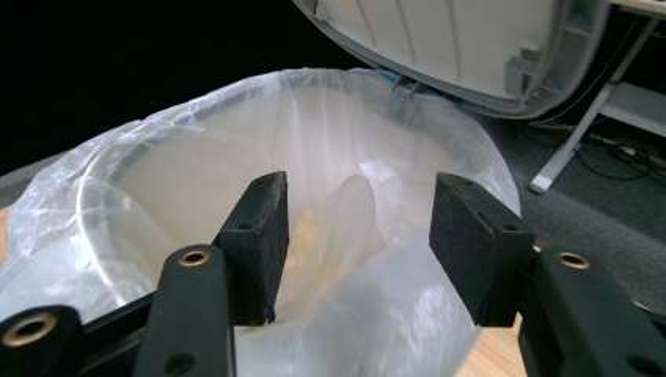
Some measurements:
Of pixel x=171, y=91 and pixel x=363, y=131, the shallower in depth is pixel x=363, y=131.
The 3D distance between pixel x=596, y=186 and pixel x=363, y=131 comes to 1.65 m.
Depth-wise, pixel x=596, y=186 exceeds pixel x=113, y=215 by 1.30 m.
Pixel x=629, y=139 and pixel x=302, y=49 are 1.65 m apart.
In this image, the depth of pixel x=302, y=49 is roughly 1.56 m.
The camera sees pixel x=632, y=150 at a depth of 1.62 m.
